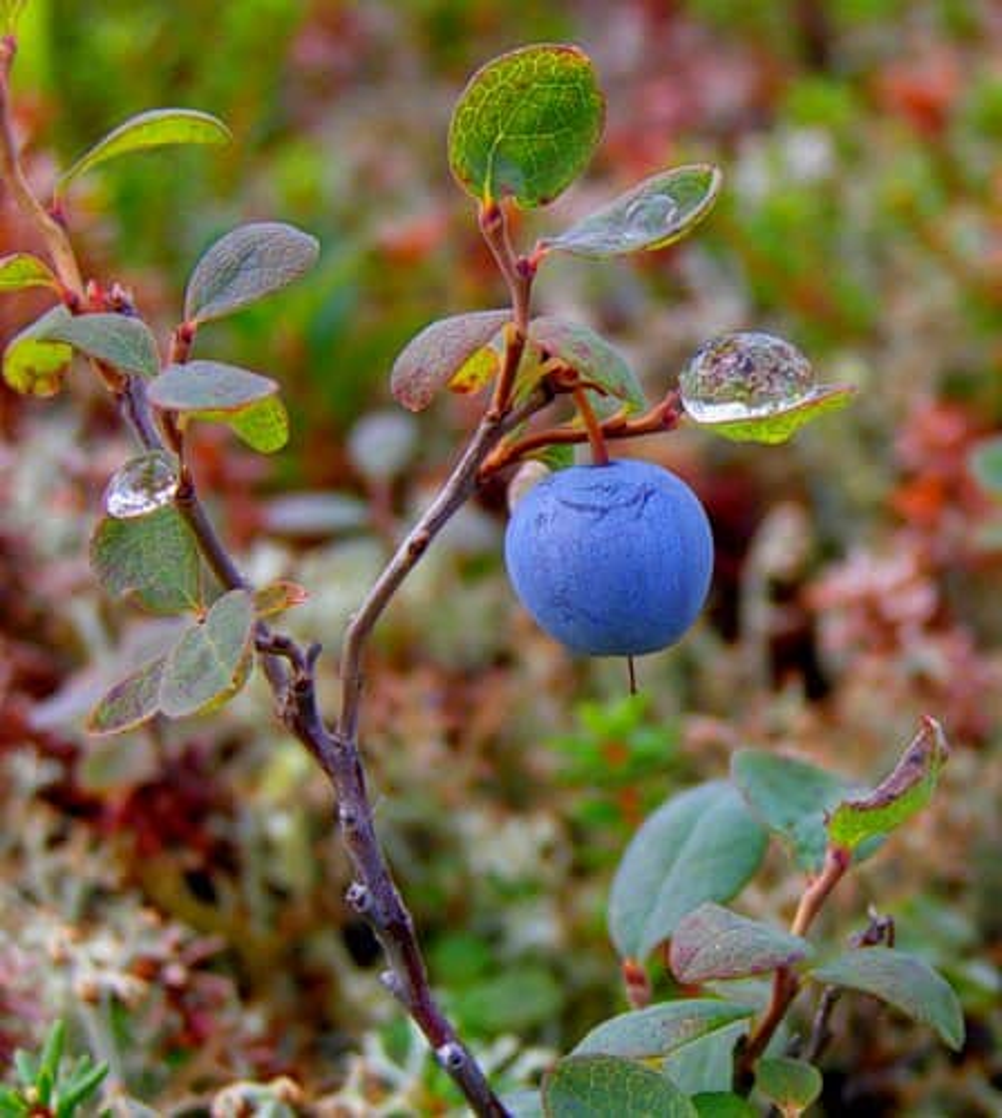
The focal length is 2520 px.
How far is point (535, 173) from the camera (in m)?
0.11
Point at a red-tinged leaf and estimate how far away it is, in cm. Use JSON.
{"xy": [730, 946], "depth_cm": 11.5}
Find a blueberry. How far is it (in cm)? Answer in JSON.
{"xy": [611, 557], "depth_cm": 11.0}
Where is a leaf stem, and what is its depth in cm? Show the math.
Pixel: (786, 973)
Endpoints: (743, 1078), (837, 846)
Size in the image = √((837 - 743)² + (1078 - 846)²) = 250 px
True size ≈ 1.2 cm
Distance from the camera = focal length · true size / size in the image = 2520 · 1.2 / 250 = 12.1 cm
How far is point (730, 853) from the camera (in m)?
0.14
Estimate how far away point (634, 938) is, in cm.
13.5
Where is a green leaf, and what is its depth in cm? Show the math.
Pixel: (683, 864)
Endpoints: (613, 942), (741, 801)
Size in the image = √((741 - 613)² + (942 - 801)²) = 190 px
True size ≈ 1.0 cm
Distance from the camera = focal length · true size / size in the image = 2520 · 1.0 / 190 = 13.3 cm
